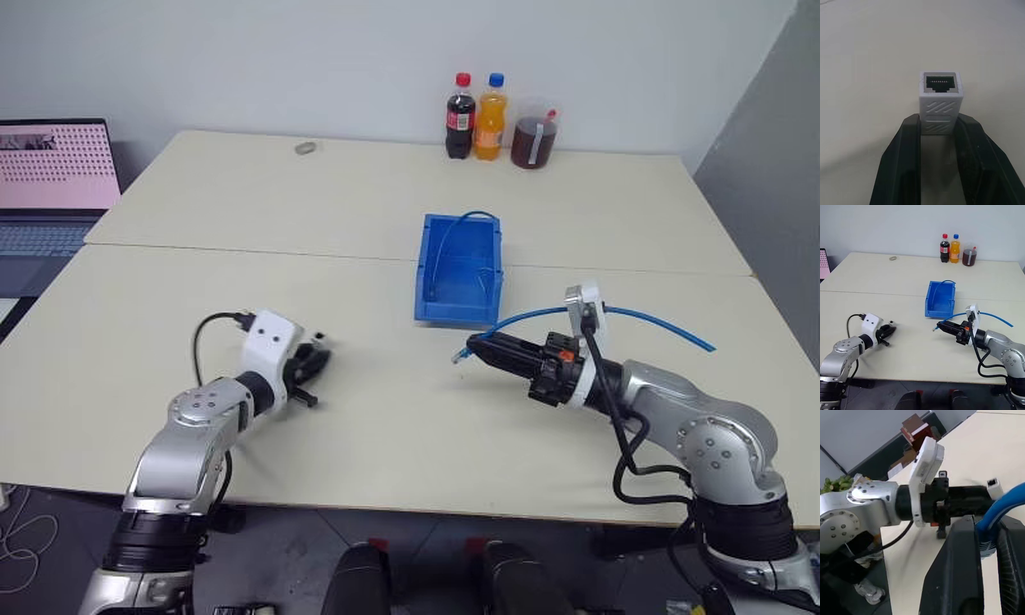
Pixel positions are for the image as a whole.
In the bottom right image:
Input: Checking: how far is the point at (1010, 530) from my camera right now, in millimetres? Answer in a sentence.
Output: In camera coordinates, the point at (1010, 530) has a depth of 77 mm.
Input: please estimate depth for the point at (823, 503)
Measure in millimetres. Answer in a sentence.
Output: From the lens, the point at (823, 503) is about 307 mm away.
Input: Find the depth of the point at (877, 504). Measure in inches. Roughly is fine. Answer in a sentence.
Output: The distance between the lens and the point at (877, 504) is 12 in.
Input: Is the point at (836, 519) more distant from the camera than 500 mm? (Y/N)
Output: N
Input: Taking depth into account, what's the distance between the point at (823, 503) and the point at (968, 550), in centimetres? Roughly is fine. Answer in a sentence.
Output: From the point at (823, 503) to the point at (968, 550) it is 27 cm.
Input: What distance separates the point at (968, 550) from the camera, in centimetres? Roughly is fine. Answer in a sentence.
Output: Looking through the camera, the point at (968, 550) is about 7 cm away.
